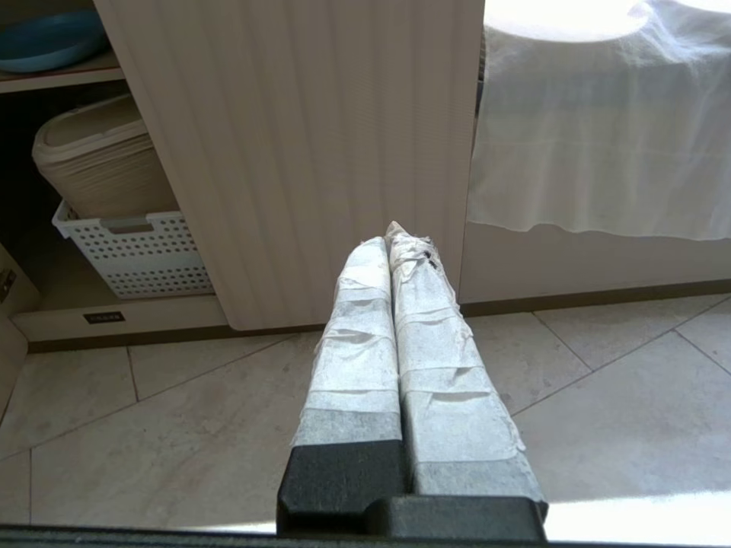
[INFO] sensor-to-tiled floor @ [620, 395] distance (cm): 78.1
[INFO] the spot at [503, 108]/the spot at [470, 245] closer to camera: spot at [503, 108]
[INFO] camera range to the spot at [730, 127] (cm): 64.7
